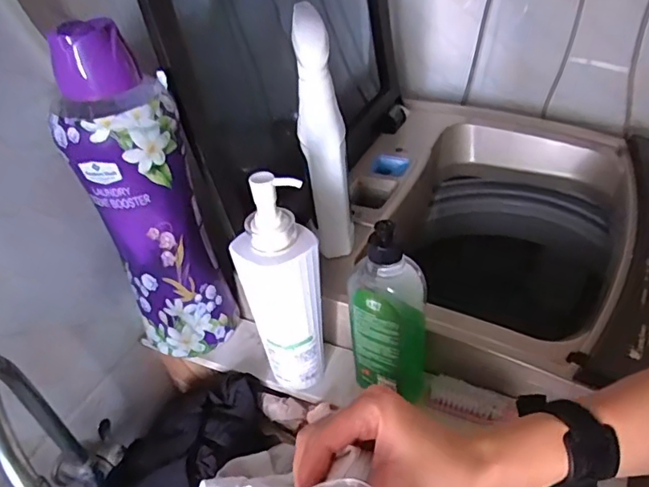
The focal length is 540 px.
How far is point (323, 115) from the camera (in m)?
0.58
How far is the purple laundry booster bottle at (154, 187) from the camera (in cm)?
54.5
